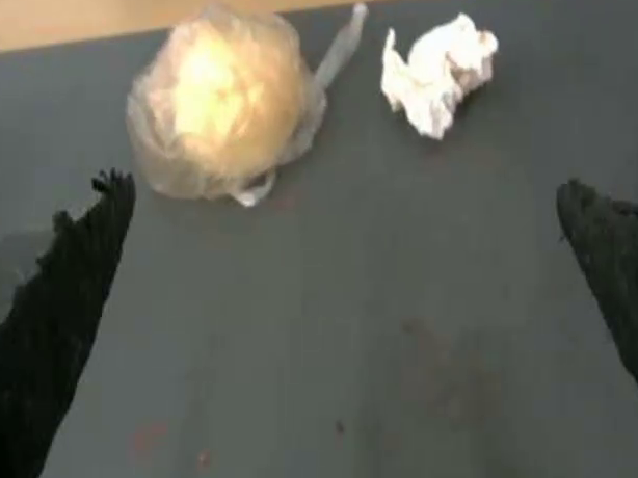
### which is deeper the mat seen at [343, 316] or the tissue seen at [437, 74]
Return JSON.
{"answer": "tissue"}

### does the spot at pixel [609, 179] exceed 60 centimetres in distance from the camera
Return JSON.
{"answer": false}

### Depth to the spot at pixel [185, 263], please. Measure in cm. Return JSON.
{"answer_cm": 26.2}

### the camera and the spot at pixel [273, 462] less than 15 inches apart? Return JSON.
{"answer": true}

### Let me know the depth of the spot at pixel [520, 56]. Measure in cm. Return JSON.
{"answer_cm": 31.0}

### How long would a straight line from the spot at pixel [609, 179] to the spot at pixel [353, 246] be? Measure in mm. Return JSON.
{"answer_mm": 123}

